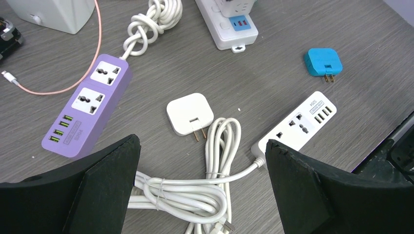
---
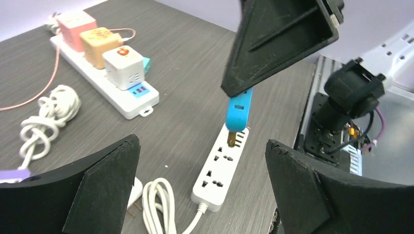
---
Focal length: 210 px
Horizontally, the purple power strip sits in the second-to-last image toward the left.
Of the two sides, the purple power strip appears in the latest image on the left.
